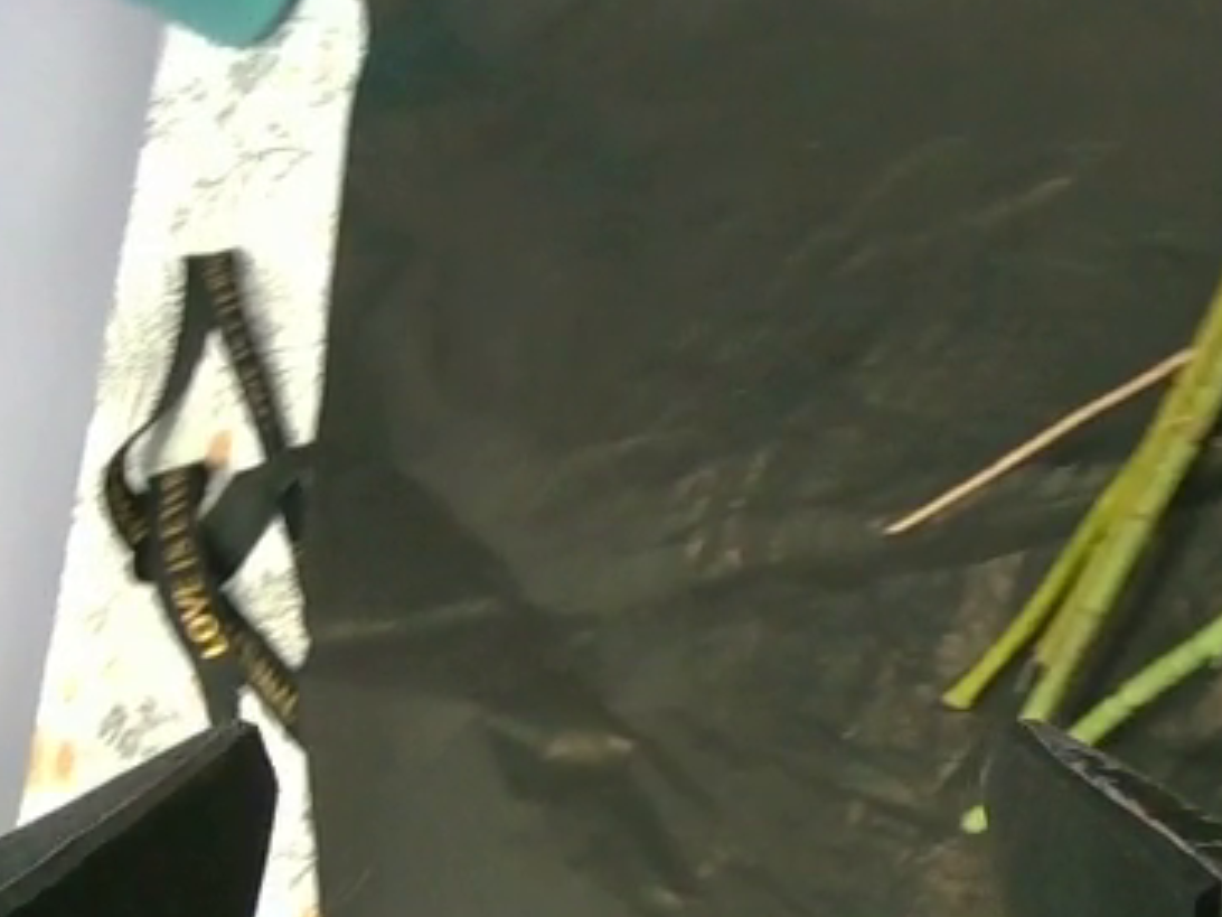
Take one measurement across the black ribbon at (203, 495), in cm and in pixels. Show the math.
Actual size ≈ 18.5 cm
Edge pixels: (196, 676), (214, 256)
Apparent size = sqrt((214 - 196)^2 + (676 - 256)^2) = 420 px
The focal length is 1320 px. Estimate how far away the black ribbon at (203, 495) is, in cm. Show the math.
Distance from the camera = focal length * actual size / apparent size = 1320 * 18.5 / 420 = 58.1 cm
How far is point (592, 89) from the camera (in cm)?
42.4
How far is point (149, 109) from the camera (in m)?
0.758
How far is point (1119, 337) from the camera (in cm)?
28.4
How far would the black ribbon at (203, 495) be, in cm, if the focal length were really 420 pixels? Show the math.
Distance from the camera = focal length * actual size / apparent size = 420 * 18.5 / 420 = 18.5 cm
